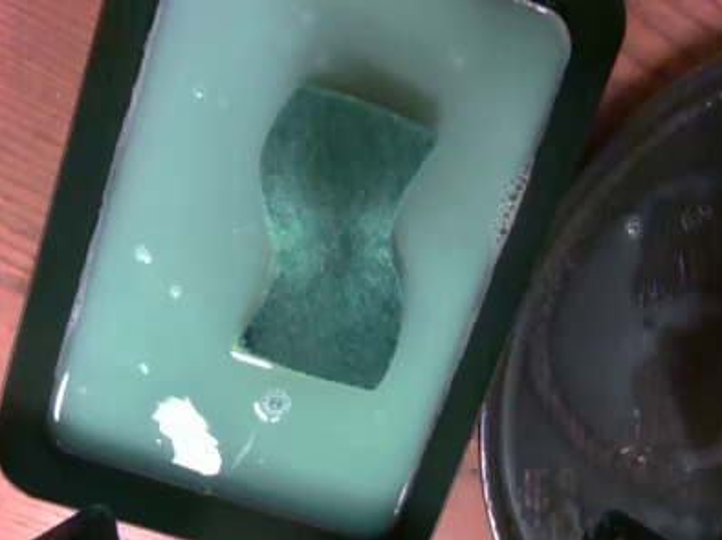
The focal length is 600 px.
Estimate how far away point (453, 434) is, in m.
0.281
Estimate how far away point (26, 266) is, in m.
0.268
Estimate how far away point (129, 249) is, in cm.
26.4
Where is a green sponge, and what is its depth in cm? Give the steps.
Location: (343, 154)
Edge pixels: (306, 371), (357, 100)
Apparent span = √((357 - 306)² + (371 - 100)²) = 276 px
Actual span ≈ 11.2 cm
Distance = focal length × actual span / apparent span = 600 × 11.2 / 276 = 24.3 cm
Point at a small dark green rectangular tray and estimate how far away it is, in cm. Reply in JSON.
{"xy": [63, 478], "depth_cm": 27.1}
